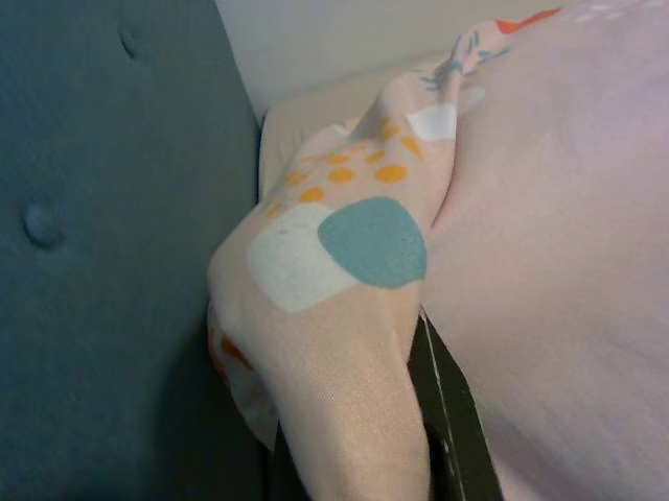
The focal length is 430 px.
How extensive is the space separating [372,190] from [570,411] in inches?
2.33

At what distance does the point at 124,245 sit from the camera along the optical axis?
0.317m

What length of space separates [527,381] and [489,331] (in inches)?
0.53

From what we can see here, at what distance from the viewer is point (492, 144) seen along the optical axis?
0.126m

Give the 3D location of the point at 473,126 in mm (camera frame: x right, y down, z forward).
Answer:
(42, -38, 131)

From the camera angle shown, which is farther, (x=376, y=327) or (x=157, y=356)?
(x=157, y=356)

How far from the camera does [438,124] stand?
0.122m

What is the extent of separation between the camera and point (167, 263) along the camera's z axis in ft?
1.229

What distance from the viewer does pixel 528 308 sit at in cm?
9.8

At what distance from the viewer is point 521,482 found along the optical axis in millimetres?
79

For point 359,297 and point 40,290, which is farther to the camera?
point 40,290

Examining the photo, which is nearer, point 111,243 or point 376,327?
point 376,327

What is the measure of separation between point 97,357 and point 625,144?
0.292 meters

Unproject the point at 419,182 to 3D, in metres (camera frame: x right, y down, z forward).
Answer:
(0.021, -0.017, 0.108)

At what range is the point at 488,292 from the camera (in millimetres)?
103

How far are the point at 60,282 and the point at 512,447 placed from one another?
0.852 ft

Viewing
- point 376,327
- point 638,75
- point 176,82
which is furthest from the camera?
point 176,82

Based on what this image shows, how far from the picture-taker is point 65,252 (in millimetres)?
258

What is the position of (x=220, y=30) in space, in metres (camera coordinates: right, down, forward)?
(-0.210, -0.389, 0.755)

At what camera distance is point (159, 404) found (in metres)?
0.319

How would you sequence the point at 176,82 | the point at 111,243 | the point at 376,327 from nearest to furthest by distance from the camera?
the point at 376,327 < the point at 111,243 < the point at 176,82

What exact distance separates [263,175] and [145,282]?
485 millimetres
